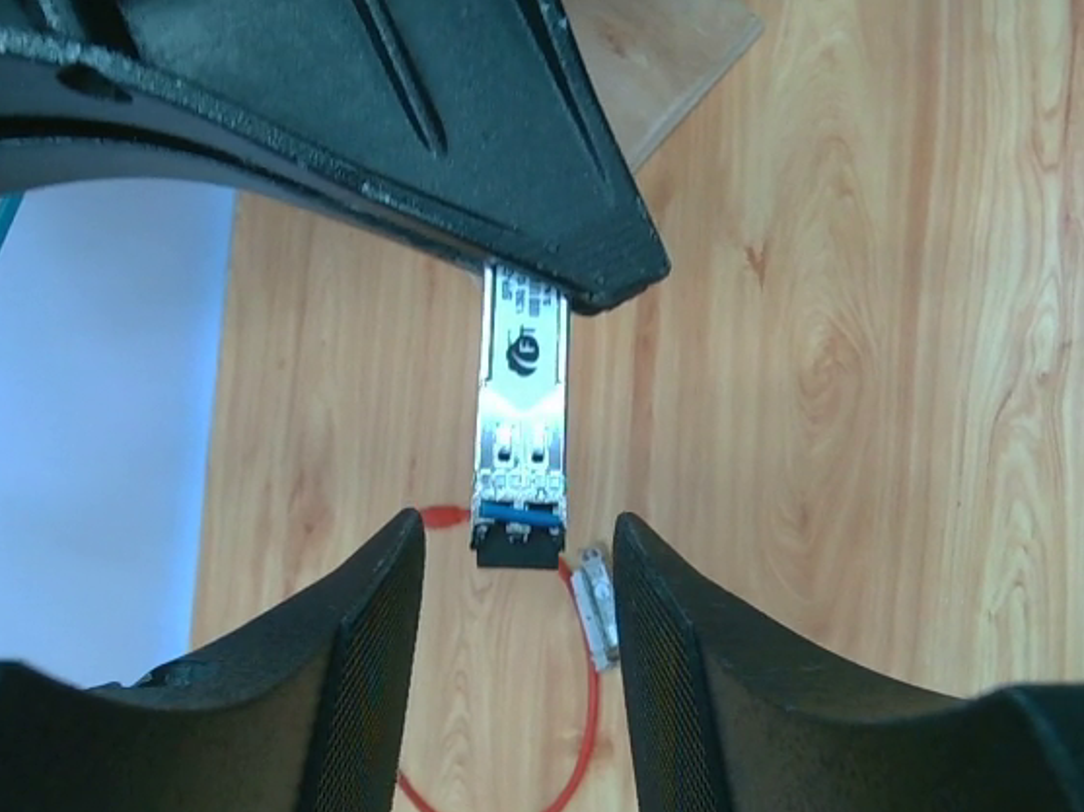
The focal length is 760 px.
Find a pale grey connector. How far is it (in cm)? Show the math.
Position in the image: (594, 608)
Opposite edges: (583, 552), (614, 666)
Span in pixels = sqrt((614 - 583)^2 + (666 - 552)^2) = 118 px
Real span ≈ 6.5 cm
Depth = focal length * real span / span in pixels = 760 * 6.5 / 118 = 41.9 cm
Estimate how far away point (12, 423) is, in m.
0.588
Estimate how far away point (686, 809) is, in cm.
8.5
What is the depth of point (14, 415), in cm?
58.9
